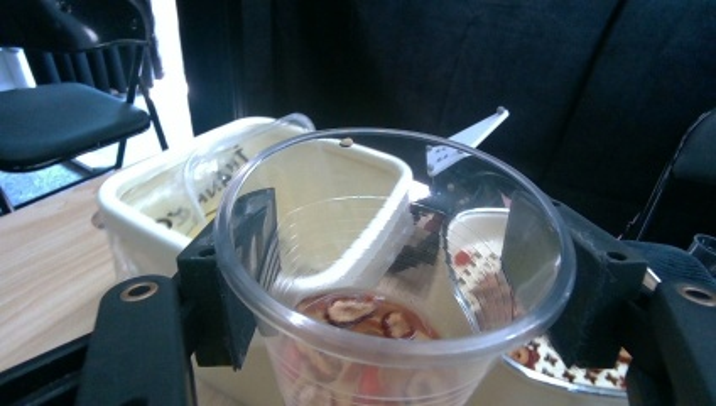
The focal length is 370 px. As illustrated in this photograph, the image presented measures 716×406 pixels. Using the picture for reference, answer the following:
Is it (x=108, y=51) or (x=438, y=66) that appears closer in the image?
(x=438, y=66)

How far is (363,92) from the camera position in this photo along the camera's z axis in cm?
133.8

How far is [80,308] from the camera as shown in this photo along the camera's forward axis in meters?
0.31

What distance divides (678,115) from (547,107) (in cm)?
30.8

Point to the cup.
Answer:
[394,279]

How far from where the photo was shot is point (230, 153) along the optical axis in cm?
30.3

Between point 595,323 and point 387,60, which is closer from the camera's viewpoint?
point 595,323

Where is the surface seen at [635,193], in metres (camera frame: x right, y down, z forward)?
(0.820, -0.029, 1.073)

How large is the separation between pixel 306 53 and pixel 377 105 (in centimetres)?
34.1

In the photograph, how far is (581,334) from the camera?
7.7 centimetres

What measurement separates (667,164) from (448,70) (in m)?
0.64

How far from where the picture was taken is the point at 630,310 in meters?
0.07

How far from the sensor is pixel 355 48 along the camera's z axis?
127.8 centimetres

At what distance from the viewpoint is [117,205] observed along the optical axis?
0.653 feet

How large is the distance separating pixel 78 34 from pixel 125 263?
0.84 meters

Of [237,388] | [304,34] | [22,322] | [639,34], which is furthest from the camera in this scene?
[304,34]

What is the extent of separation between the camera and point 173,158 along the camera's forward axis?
251mm

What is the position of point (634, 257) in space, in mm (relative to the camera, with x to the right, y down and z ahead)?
(55, 11, 73)
